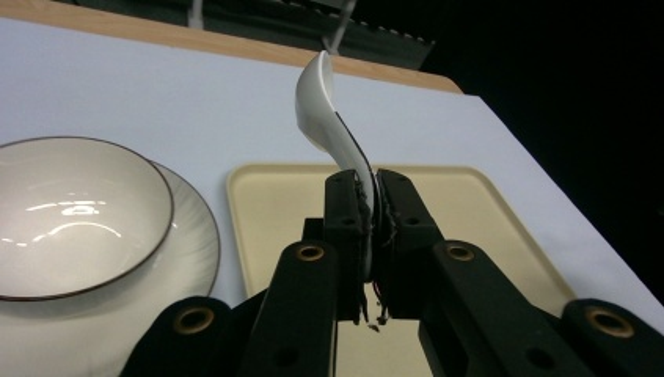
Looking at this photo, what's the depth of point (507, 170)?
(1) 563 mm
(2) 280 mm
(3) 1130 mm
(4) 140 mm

(1) 563 mm

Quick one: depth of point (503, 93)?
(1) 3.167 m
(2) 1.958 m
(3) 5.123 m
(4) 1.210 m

(4) 1.210 m

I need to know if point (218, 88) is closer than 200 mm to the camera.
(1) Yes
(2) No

(2) No

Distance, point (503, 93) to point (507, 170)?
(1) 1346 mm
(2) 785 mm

(2) 785 mm

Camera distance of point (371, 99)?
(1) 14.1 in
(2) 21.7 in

(2) 21.7 in

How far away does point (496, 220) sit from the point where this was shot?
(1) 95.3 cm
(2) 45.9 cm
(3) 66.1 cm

(2) 45.9 cm

